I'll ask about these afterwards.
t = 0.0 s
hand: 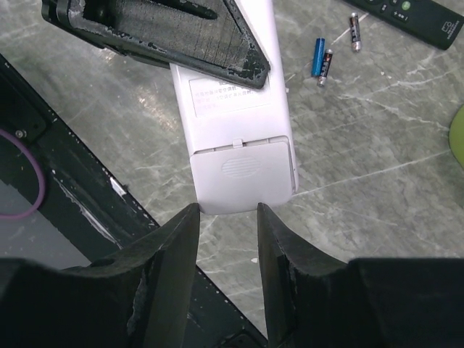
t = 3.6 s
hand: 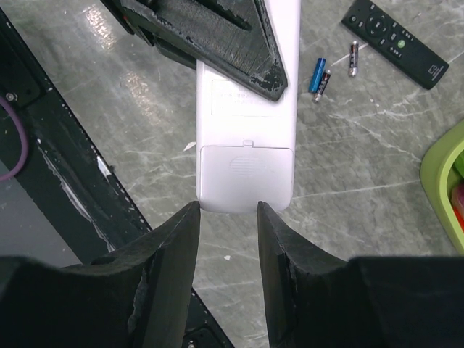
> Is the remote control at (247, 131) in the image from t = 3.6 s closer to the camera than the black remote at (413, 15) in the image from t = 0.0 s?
yes
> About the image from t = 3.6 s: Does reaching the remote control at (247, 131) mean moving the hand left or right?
right
